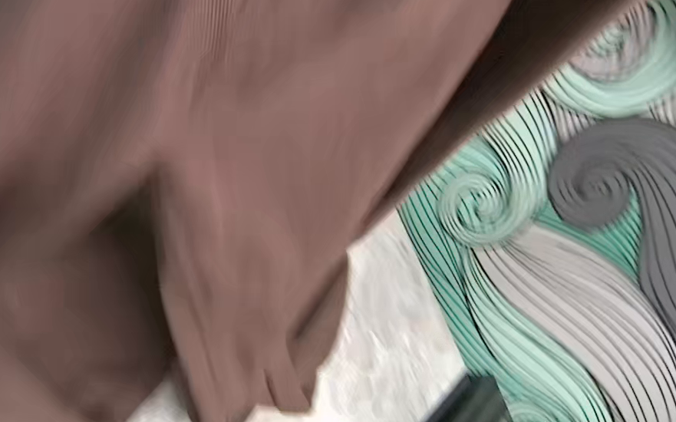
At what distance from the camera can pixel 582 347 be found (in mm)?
788

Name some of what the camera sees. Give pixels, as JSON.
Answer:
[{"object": "trousers", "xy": [162, 102]}]

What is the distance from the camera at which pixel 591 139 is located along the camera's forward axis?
2.465ft

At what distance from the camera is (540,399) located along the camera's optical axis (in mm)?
823

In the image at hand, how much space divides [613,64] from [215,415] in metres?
0.65

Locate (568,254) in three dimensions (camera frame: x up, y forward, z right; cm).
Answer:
(-5.7, 78.1, 30.8)

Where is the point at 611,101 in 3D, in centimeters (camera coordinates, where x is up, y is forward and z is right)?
(13.0, 73.4, 34.0)

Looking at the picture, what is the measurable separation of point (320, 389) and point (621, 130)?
505 millimetres

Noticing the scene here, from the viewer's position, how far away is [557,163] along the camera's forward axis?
2.539ft

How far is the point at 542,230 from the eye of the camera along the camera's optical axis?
0.79 metres

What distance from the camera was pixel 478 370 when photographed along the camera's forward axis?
2.805 ft

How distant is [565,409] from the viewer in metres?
0.81

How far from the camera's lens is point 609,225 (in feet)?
2.47
